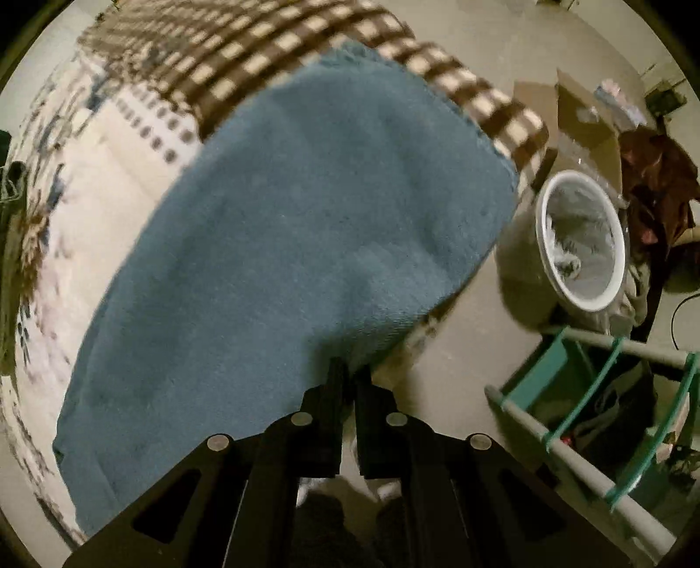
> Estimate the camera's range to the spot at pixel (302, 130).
0.153 metres
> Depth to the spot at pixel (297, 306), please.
0.152 metres
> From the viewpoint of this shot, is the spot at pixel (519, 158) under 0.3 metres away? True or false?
True
